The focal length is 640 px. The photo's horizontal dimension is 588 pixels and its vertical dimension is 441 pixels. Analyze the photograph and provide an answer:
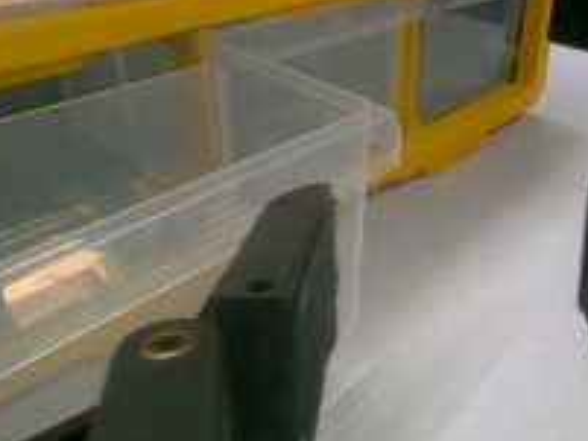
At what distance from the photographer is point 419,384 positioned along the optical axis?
8.70 inches

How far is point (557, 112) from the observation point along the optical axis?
41.5 cm

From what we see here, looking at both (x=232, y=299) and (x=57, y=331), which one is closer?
(x=232, y=299)

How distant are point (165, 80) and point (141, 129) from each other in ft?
0.057

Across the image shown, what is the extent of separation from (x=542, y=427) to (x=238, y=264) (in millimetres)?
161

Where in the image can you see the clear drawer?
(71,208)

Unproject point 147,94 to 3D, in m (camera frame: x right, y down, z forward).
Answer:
(-0.044, -0.039, 0.202)

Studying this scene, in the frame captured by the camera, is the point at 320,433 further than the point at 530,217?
No

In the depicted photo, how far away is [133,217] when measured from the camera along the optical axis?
0.413ft

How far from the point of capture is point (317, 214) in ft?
0.310

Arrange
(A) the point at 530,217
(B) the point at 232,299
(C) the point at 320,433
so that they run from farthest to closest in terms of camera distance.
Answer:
1. (A) the point at 530,217
2. (C) the point at 320,433
3. (B) the point at 232,299

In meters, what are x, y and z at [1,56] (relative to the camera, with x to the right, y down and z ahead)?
(-0.078, -0.045, 0.184)

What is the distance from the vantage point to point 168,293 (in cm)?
13.0

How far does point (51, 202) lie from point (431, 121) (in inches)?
8.49

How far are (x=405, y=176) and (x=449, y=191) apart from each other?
2.6cm

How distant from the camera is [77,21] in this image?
0.637 ft

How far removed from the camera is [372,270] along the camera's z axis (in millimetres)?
277

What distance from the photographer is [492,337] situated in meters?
0.238
